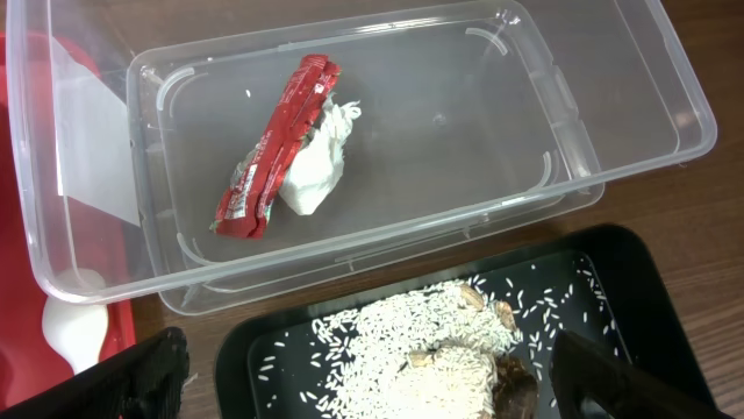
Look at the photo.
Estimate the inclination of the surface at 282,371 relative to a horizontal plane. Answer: Approx. 2°
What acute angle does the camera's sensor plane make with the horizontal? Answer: Approx. 17°
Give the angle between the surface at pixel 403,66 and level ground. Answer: Approx. 0°
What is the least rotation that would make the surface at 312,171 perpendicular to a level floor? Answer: Approx. 75°
